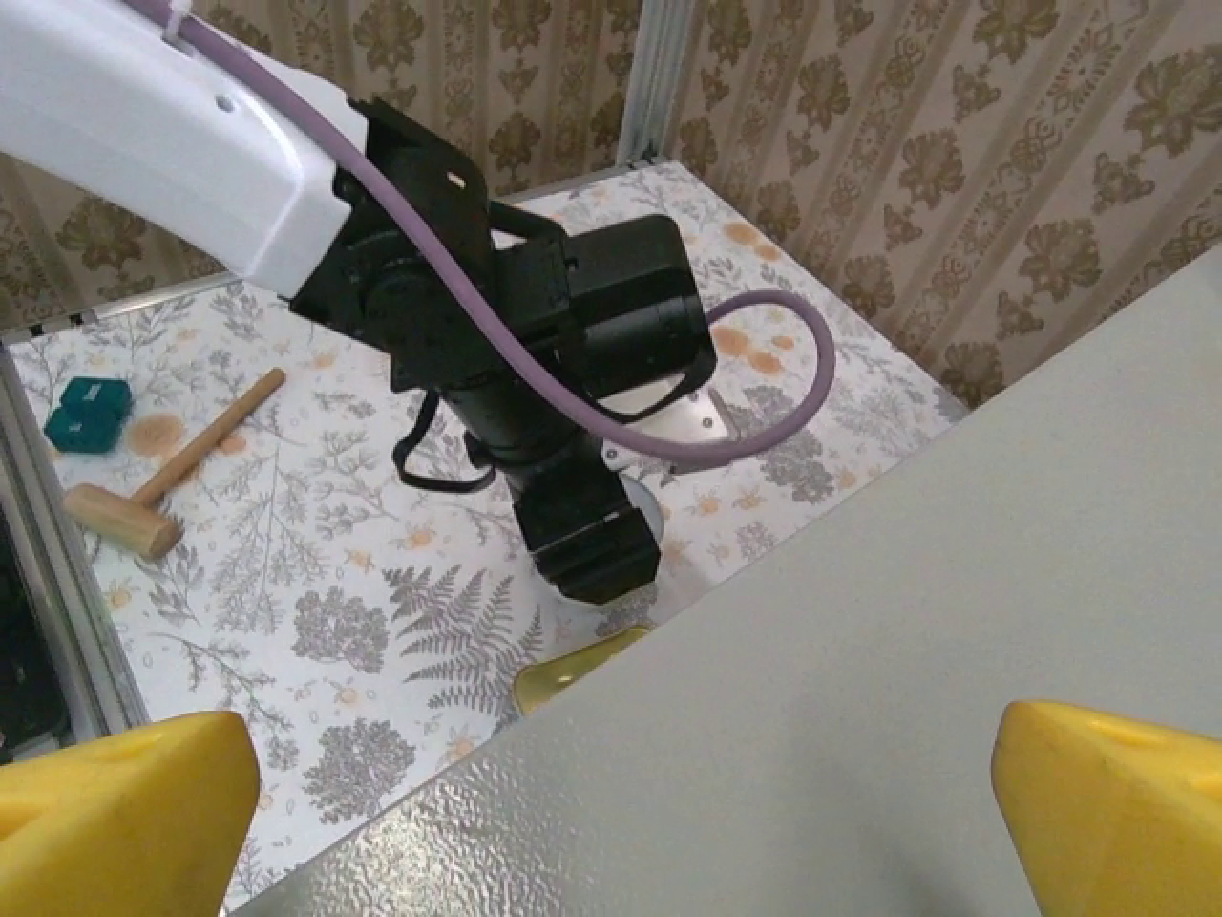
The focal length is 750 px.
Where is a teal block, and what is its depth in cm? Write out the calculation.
Position in the image: (90, 413)
Edge pixels: (71, 452), (108, 378)
Size in the image = √((108 - 71)² + (452 - 378)²) = 83 px
Actual size ≈ 6.0 cm
Distance from the camera = focal length × actual size / size in the image = 750 × 6.0 / 83 = 54.2 cm
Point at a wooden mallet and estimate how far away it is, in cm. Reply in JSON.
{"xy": [172, 467], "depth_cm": 53.3}
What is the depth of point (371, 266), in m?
0.255
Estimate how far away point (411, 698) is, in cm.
47.2
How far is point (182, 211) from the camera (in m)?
0.233
